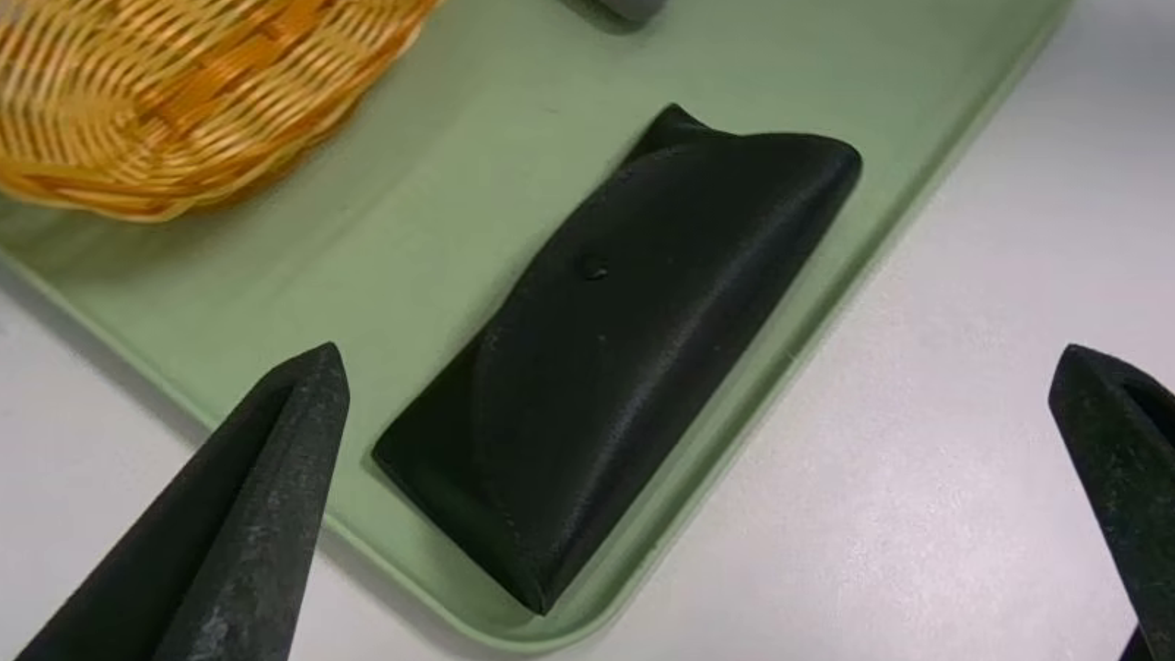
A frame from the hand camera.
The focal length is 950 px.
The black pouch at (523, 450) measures 66mm across.
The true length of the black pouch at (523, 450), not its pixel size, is 161mm.
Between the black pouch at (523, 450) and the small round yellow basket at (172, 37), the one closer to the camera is the black pouch.
